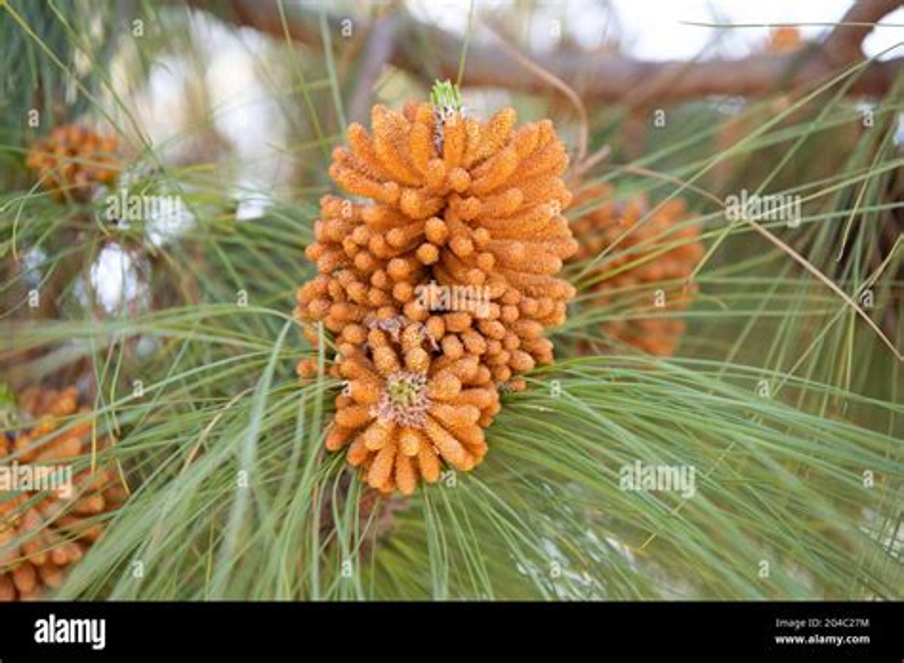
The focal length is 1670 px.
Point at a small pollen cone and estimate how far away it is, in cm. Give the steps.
Location: (75, 162)
Edge pixels: (27, 164), (119, 159)
Size in pixels = sqrt((119 - 27)^2 + (164 - 159)^2) = 92 px
Physical size ≈ 6.5 cm
Distance = focal length * physical size / size in pixels = 1670 * 6.5 / 92 = 118.0 cm
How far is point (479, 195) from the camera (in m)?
0.927
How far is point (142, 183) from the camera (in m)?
1.095
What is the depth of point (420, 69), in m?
1.358
